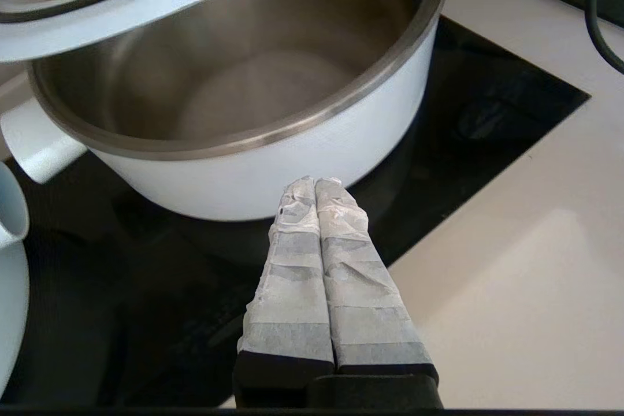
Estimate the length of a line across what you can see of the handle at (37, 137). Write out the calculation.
True size: about 5.9 cm
Endpoints: (14, 107), (63, 169)
Apparent size = sqrt((63 - 14)^2 + (169 - 107)^2) = 79 px
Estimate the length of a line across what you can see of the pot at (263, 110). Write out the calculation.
True size: about 31.0 cm
Endpoints: (11, 110), (416, 110)
Apparent size = 416 - 11 = 405 px
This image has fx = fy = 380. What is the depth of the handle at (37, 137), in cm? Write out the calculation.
Distance from the camera = focal length * true size / apparent size = 380 * 5.9 / 79 = 28.4 cm
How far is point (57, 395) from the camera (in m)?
0.271
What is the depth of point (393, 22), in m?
0.327
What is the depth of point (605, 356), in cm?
22.8
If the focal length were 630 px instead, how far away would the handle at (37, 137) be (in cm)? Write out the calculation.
Distance from the camera = focal length * true size / apparent size = 630 * 5.9 / 79 = 47.1 cm
